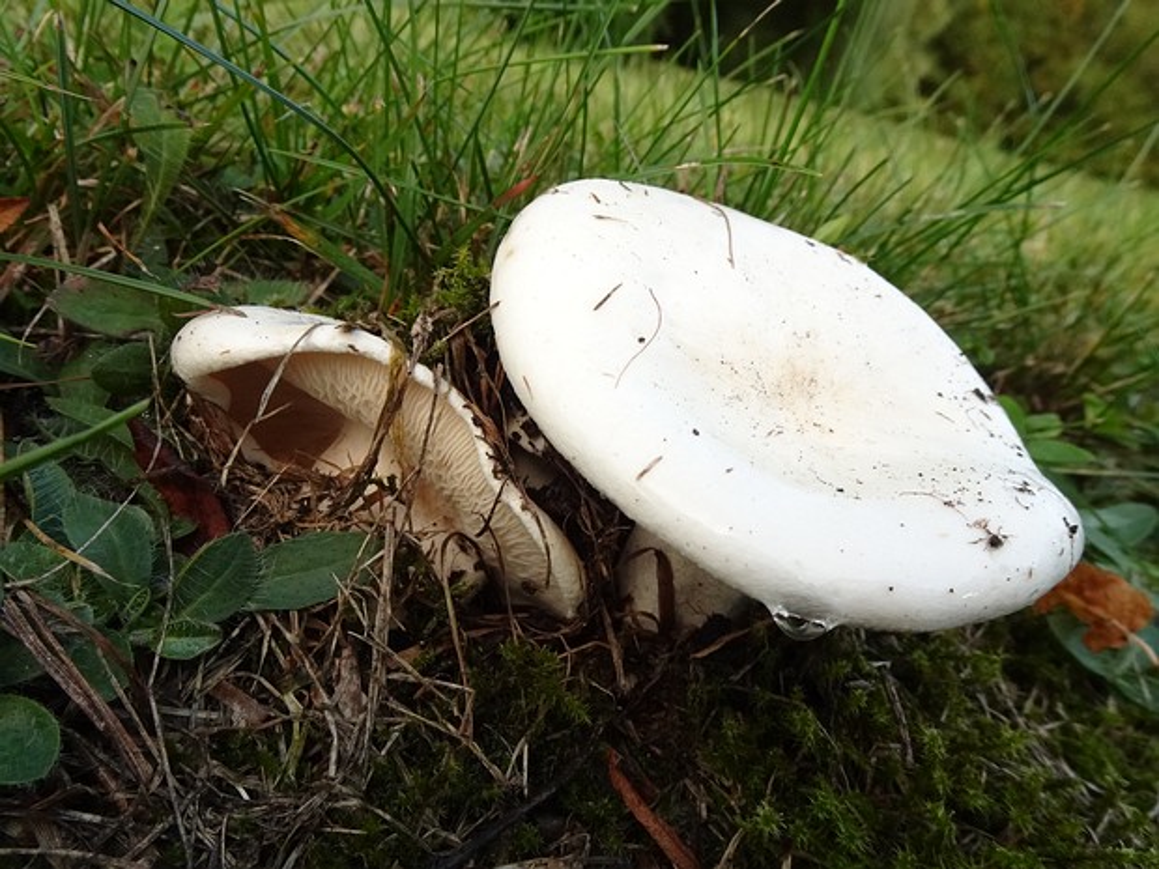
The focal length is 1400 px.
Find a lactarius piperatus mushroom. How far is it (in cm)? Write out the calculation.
Position in the image: (772, 410)
Endpoints: (503, 242), (1042, 589)
Size in pixels = sqrt((1042 - 503)^2 + (589 - 242)^2) = 641 px
True size: about 10.1 cm
Depth = focal length * true size / size in pixels = 1400 * 10.1 / 641 = 22.1 cm
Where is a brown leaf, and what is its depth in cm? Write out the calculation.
Position in the image: (180, 484)
Endpoints: (129, 423), (221, 535)
Size in pixels = sqrt((221 - 129)^2 + (535 - 423)^2) = 145 px
True size: about 2.5 cm
Depth = focal length * true size / size in pixels = 1400 * 2.5 / 145 = 24.1 cm
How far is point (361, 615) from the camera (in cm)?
23.2
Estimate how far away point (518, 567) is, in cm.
24.6
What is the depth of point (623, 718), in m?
0.247
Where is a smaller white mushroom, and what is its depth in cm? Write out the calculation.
Position in the image: (415, 458)
Endpoints: (202, 316), (584, 585)
Size in pixels = sqrt((584 - 202)^2 + (585 - 316)^2) = 467 px
True size: about 8.0 cm
Depth = focal length * true size / size in pixels = 1400 * 8.0 / 467 = 24.0 cm
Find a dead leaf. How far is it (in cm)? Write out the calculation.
Position in the image: (1100, 606)
Endpoints: (1055, 587), (1146, 625)
Size in pixels = sqrt((1146 - 1055)^2 + (625 - 587)^2) = 99 px
True size: about 2.1 cm
Depth = focal length * true size / size in pixels = 1400 * 2.1 / 99 = 29.7 cm
